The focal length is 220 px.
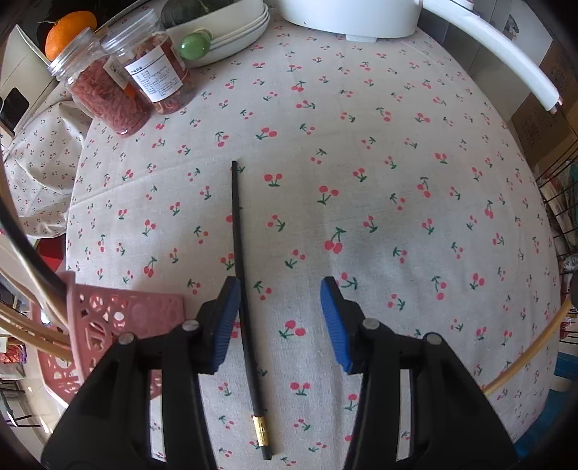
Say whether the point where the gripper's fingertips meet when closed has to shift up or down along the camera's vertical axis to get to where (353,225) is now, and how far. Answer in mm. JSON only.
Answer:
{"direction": "up", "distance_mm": 36}

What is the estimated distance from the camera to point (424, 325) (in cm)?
12.0

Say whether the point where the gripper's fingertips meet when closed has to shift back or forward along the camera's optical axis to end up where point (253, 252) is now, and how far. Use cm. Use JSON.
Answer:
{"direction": "forward", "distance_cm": 2.2}

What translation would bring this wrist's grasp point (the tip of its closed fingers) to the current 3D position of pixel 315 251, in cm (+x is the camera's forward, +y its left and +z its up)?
(1.7, -2.4, 1.9)

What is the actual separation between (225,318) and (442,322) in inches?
5.77

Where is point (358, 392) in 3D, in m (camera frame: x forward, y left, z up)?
(0.115, -0.055, -0.114)

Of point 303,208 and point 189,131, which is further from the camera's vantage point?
point 189,131

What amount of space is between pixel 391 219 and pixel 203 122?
0.615ft

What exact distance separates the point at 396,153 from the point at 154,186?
21.4 centimetres

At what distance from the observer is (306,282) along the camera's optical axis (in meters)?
0.142

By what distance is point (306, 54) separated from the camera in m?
0.200

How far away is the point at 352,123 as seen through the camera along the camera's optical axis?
0.553 feet

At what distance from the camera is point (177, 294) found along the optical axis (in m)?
0.147

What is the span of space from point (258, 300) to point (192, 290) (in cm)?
5.1

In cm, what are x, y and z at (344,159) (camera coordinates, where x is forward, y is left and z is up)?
(16.2, -5.0, 5.3)

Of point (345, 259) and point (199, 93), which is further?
point (199, 93)

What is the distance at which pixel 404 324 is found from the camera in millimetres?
123

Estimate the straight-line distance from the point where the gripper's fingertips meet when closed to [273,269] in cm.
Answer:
1.9

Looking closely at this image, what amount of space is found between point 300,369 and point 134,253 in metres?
0.166

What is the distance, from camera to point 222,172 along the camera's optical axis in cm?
17.3

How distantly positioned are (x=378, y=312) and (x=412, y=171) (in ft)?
0.363

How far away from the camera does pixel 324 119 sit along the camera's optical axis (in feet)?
0.568

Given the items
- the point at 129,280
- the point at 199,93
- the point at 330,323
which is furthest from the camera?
the point at 199,93

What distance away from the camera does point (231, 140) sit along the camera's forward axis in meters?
0.180

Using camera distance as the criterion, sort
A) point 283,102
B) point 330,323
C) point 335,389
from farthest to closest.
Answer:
1. point 283,102
2. point 335,389
3. point 330,323

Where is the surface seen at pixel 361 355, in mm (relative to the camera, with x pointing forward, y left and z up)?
(68, -30, -47)
